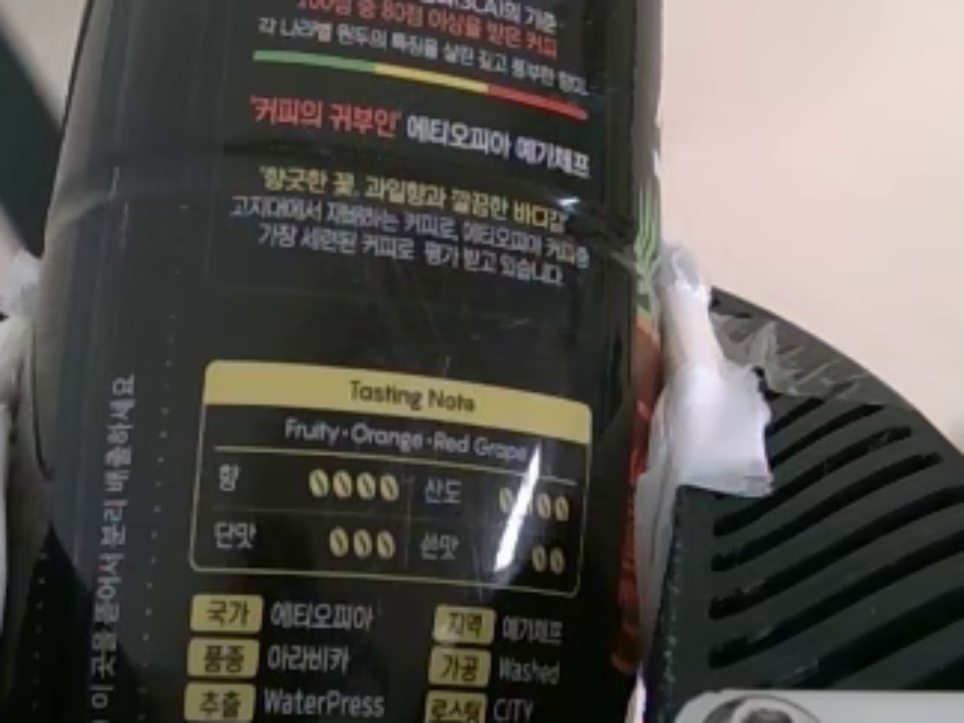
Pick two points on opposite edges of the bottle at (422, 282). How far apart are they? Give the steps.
Real size ≈ 5.1 cm
Opposite edges: (45, 256), (648, 298)
Apparent size = sqrt((648 - 45)^2 + (298 - 256)^2) = 604 px
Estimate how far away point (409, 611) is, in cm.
8.7
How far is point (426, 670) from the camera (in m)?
0.087
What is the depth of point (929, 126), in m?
0.226
